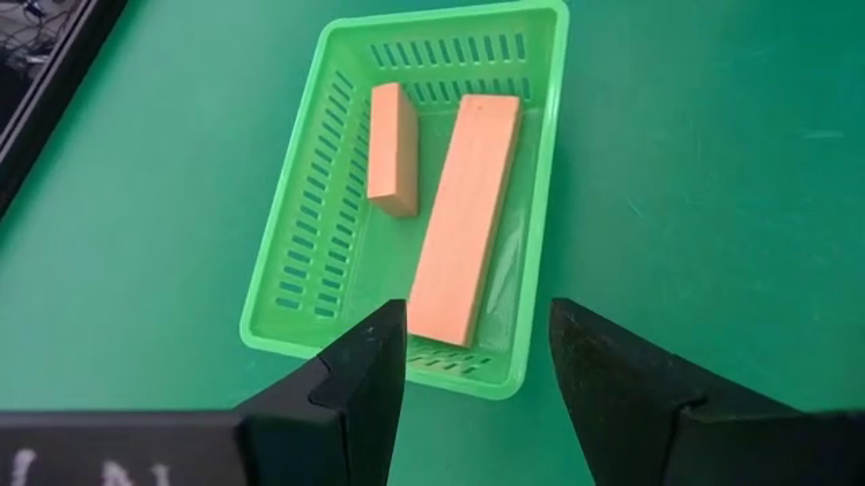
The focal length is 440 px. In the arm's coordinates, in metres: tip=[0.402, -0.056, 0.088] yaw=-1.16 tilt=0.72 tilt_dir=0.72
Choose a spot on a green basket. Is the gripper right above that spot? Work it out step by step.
Green basket: pixel (304, 270)
Going straight down, the gripper lands at: (514, 353)
Error right in the picture ~ -0.090 m
Error up in the picture ~ 0.037 m
Picture right, in the arm's axes = (cos(yaw), sin(yaw)) = (cos(-1.16), sin(-1.16)) = (0.399, -0.917)
Picture up, in the arm's axes = (-sin(yaw), cos(yaw)) = (0.917, 0.399)
Move = error right * picture right + error up * picture up = -0.090 * (0.399, -0.917) + 0.037 * (0.917, 0.399) = (-0.002, 0.097) m
Goal = tip + move = (0.402, -0.056) + (-0.002, 0.097) = (0.400, 0.041) m
Distance to move = sqrt((-0.002)**2 + 0.097**2) = 0.097 m
Lined up (within 0.02 m)? 0.097 >= 0.02, so no
